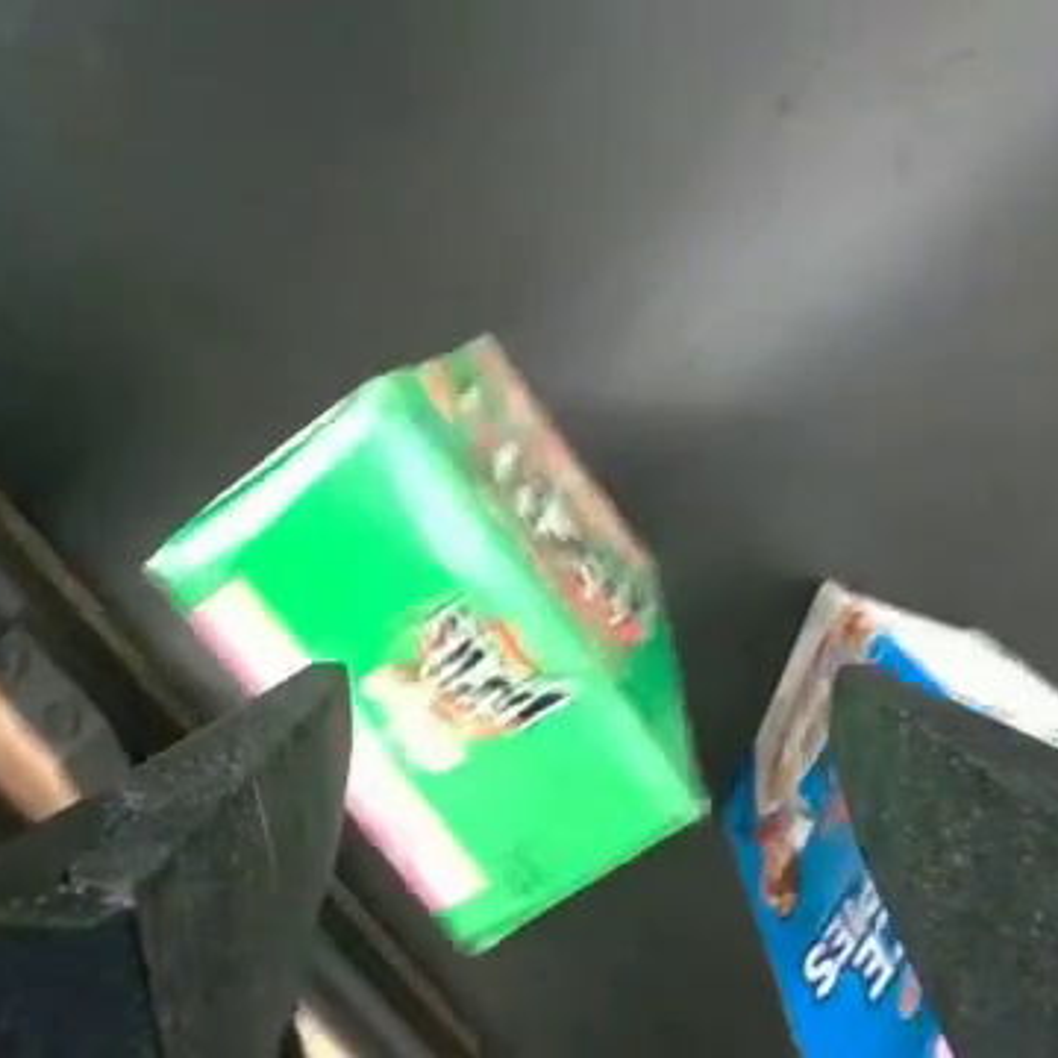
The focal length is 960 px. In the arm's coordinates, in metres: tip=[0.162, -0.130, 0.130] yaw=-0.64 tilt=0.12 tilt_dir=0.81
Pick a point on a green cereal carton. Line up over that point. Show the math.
Green cereal carton: pixel (424, 556)
Spot straight below the gripper: (577, 629)
Error right in the image ≈ -0.021 m
Error up in the image ≈ 0.010 m
Image right, in the arm's axes = (cos(yaw), sin(yaw)) = (cos(-0.64), sin(-0.64)) = (0.802, -0.597)
Image up, in the arm's axes = (-sin(yaw), cos(yaw)) = (0.597, 0.802)
Move = error right × image right + error up × image up = -0.021 × (0.802, -0.597) + 0.010 × (0.597, 0.802) = (-0.011, 0.021) m
New position = tip + move = (0.162, -0.130) + (-0.011, 0.021) = (0.151, -0.109) m
Distance to move = √((-0.011)² + 0.021²) = 0.024 m
Lined up to begin with (within 0.02 m)? 0.024 ≥ 0.02, so no
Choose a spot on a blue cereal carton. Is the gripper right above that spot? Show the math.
Blue cereal carton: pixel (862, 1015)
Spot straight below the gripper: (577, 629)
Error right in the image ≈ 0.050 m
Error up in the image ≈ -0.072 m
Image right, in the arm's axes = (cos(yaw), sin(yaw)) = (cos(-0.64), sin(-0.64)) = (0.802, -0.597)
Image up, in the arm's axes = (-sin(yaw), cos(yaw)) = (0.597, 0.802)
Move = error right × image right + error up × image up = 0.050 × (0.802, -0.597) + (-0.072) × (0.597, 0.802) = (-0.003, -0.088) m
New position = tip + move = (0.162, -0.130) + (-0.003, -0.088) = (0.159, -0.218) m
Distance to move = √((-0.003)² + (-0.088)²) = 0.088 m
Lined up (within 0.02 m)? 0.088 ≥ 0.02, so no
